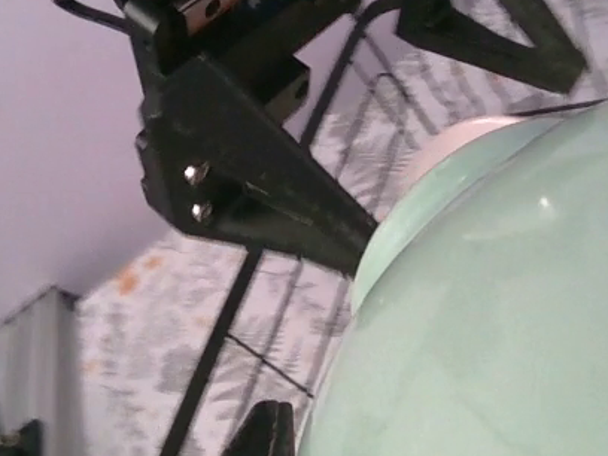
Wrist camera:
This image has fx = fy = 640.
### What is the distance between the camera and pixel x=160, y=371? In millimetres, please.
639 mm

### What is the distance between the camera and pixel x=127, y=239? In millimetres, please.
835 mm

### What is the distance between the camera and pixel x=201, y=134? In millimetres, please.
158 mm

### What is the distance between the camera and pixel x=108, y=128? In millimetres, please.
740 mm

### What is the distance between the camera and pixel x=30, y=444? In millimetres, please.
651 mm

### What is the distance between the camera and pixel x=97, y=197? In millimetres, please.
789 mm

